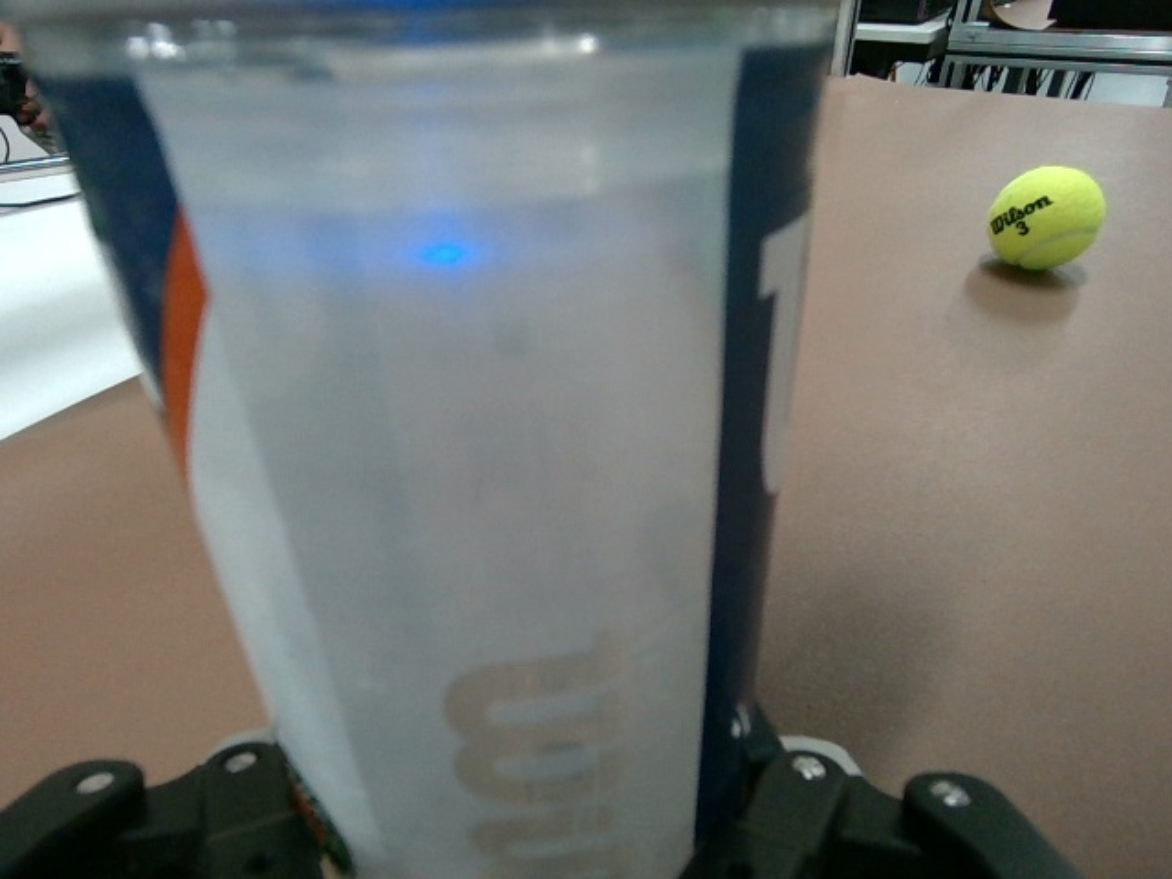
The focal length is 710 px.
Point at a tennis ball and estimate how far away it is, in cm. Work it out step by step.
Position in the image: (1048, 215)
Opposite edges: (1046, 167), (1046, 268)
Span in the image = 268 - 167 = 101 px
Actual span ~ 6.7 cm
Distance = focal length * actual span / span in the image = 710 * 6.7 / 101 = 47.1 cm
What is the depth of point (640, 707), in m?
0.081
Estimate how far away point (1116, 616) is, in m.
0.263
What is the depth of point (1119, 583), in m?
0.276
